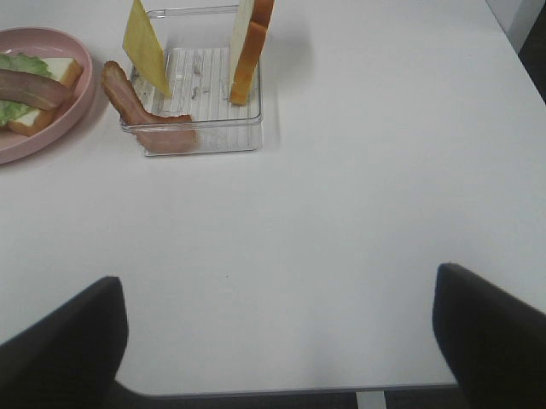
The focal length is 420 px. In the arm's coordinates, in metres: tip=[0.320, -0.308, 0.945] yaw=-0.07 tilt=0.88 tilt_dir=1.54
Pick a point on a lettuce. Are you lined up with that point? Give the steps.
Lettuce: at (12, 110)
Where the gripper would land if lowered vertically: (278, 380)
Error right in the image ≈ -0.271 m
Error up in the image ≈ 0.258 m
Image right, in the arm's axes = (cos(yaw), sin(yaw)) = (cos(-0.07), sin(-0.07)) = (0.998, -0.070)
Image up, in the arm's axes = (-sin(yaw), cos(yaw)) = (0.070, 0.998)
Move = error right × image right + error up × image up = -0.271 × (0.998, -0.070) + 0.258 × (0.070, 0.998) = (-0.252, 0.276) m
Target = tip + move = (0.320, -0.308) + (-0.252, 0.276) = (0.068, -0.032) m
Length of the move = √((-0.252)² + 0.276²) = 0.374 m
Lined up (within 0.02 m)? 0.374 ≥ 0.02, so no
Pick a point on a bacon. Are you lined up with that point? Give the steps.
Bacon: at (38, 91)
Where the gripper would land if lowered vertically: (278, 380)
Error right in the image ≈ -0.250 m
Error up in the image ≈ 0.283 m
Image right, in the arm's axes = (cos(yaw), sin(yaw)) = (cos(-0.07), sin(-0.07)) = (0.998, -0.070)
Image up, in the arm's axes = (-sin(yaw), cos(yaw)) = (0.070, 0.998)
Move = error right × image right + error up × image up = -0.250 × (0.998, -0.070) + 0.283 × (0.070, 0.998) = (-0.230, 0.300) m
Target = tip + move = (0.320, -0.308) + (-0.230, 0.300) = (0.090, -0.008) m
Length of the move = √((-0.230)² + 0.300²) = 0.378 m
Lined up (within 0.02 m)? 0.378 ≥ 0.02, so no
